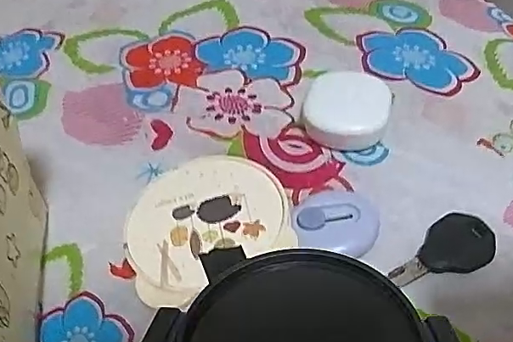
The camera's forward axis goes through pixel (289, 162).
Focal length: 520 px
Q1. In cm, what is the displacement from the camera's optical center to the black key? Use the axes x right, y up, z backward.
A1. (6.8, -2.7, -22.7)

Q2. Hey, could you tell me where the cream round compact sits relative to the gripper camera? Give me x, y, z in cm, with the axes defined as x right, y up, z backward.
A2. (-4.0, -1.5, -22.0)

